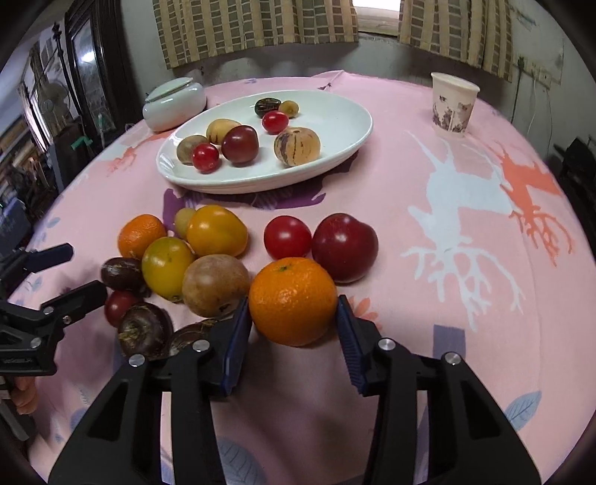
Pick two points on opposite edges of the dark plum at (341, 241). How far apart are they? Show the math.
Physical size ≈ 4.0 cm
Opposite edges: (321, 220), (368, 271)
Size in pixels = sqrt((368 - 321)^2 + (271 - 220)^2) = 69 px
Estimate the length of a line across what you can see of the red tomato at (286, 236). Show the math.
Physical size ≈ 3.0 cm
Opposite edges: (263, 239), (311, 234)
Size in pixels = sqrt((311 - 263)^2 + (239 - 234)^2) = 48 px
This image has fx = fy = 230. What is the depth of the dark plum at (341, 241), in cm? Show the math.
Depth = focal length * physical size / size in pixels = 230 * 4.0 / 69 = 13.3 cm
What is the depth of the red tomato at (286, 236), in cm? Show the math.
Depth = focal length * physical size / size in pixels = 230 * 3.0 / 48 = 14.4 cm
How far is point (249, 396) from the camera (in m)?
0.103
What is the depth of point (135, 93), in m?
0.945
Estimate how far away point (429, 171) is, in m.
0.198
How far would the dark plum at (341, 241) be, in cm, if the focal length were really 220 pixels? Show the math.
Depth = focal length * physical size / size in pixels = 220 * 4.0 / 69 = 12.8 cm
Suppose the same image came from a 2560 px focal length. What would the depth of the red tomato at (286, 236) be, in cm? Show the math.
Depth = focal length * physical size / size in pixels = 2560 * 3.0 / 48 = 160.0 cm
